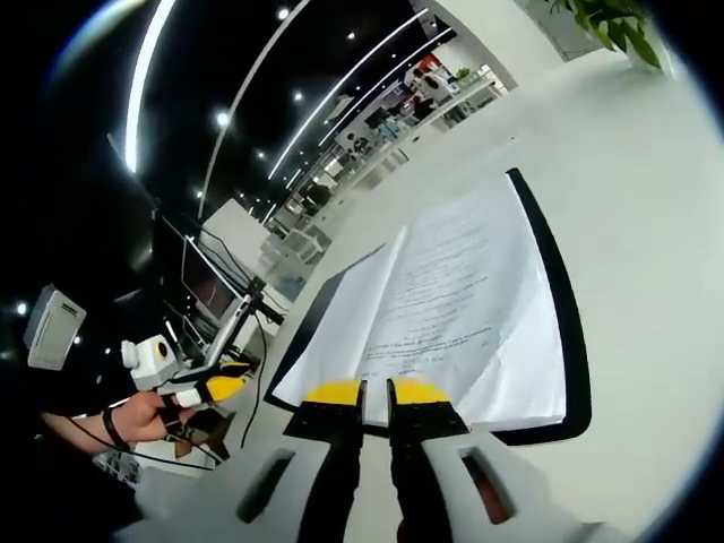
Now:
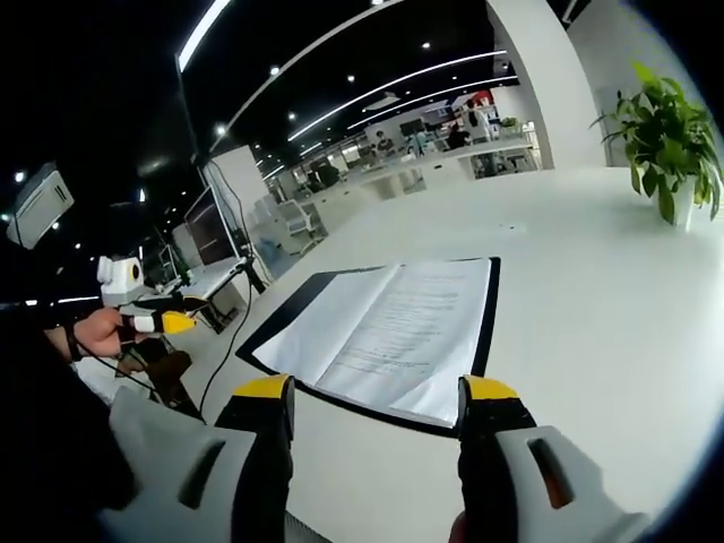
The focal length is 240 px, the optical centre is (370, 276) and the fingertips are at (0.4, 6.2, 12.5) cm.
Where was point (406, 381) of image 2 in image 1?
[462, 369]
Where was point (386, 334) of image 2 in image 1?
[413, 311]
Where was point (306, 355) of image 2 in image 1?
[326, 376]
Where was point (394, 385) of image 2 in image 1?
[446, 380]
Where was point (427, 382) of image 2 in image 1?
[497, 358]
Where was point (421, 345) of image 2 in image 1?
[466, 306]
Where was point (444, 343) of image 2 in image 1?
[498, 287]
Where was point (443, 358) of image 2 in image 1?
[509, 310]
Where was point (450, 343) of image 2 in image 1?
[509, 282]
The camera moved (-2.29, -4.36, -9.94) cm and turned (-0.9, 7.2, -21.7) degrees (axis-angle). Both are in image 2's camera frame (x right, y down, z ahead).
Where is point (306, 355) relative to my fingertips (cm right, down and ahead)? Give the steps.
Match in image 1: (326, 376)
Lens distortion: small
Without the rotation = (326, 376) rotated by (0.9, -7.2, 21.7) degrees = (260, 346)
Shift in x = 260 - 306 = -46 px
Pixels from centre = 260 - 370 = -110 px
Depth = (focal length × move right - pixels from centre × move ahead) / shift = (240 × (-2.29) - (-110) × (-9.94)) / (-46) = (-549.6 - 1093.4) / (-46) = -1643 / (-46) = 35.7 cm
Right of the camera ≈ -10.3 cm
Down from the camera ≈ 12.6 cm
From the fingertips = (right, down, depth) - fingertips = (-10.3, 12.6, 35.7) - (0.4, 6.2, 12.5) = (-10.7, 6.4, 23.2) cm
Between the fingers? no
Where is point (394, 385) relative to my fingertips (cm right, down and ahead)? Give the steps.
Match in image 1: (446, 380)
Lens distortion: small
Without the rotation = (446, 380) rotated by (0.9, -7.2, 21.7) degrees = (373, 388)
Shift in x = 373 - 394 = -21 px
Pixels from centre = 373 - 370 = 3 px
Depth = (focal length × move right - pixels from centre × move ahead) / shift = (240 × (-2.29) - 3 × (-9.94)) / (-21) = (-549.6 - (-29.82)) / (-21) = -519.78 / (-21) = 24.8 cm
Right of the camera ≈ 2.6 cm
Down from the camera ≈ 12.1 cm
From the fingertips = (right, down, depth) - fingertips = (2.6, 12.1, 24.8) - (0.4, 6.2, 12.5) = (2.2, 5.9, 12.3) cm
Between the fingers? no
